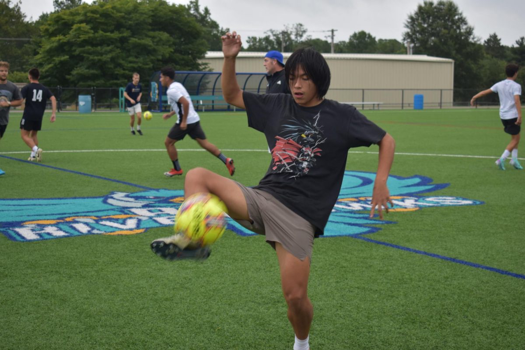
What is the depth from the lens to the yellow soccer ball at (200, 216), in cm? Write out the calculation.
Edge pixels: (174, 221), (226, 221)
Physical span parallel to the image plane ≈ 29.3 cm
Span in pixels = 226 − 174 = 52 px
Focal length ≈ 580 px
Distance from the camera = focal length × physical span / span in pixels = 580 × 29.3 / 52 = 326.8 cm
